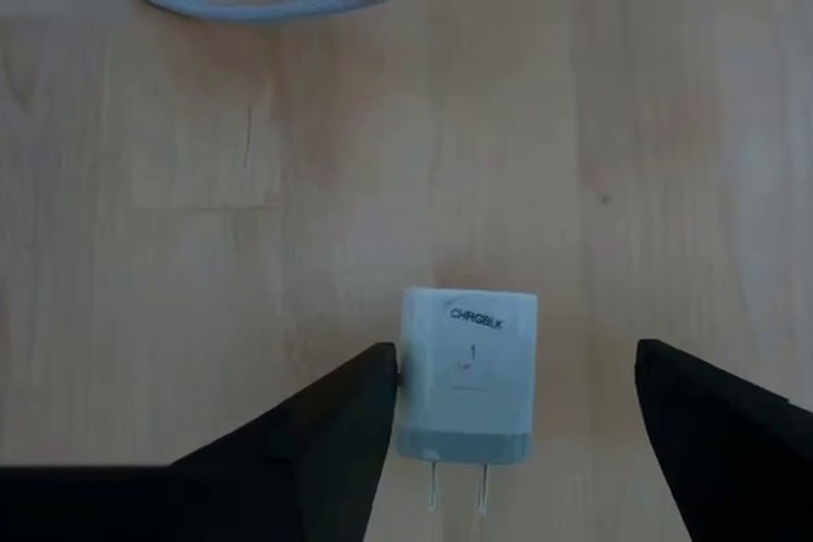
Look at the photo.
Lateral shift needed to align the end effector with the adapter at 467,375 in millimeters? Leave out the unit. Count right as positive. Answer: -11
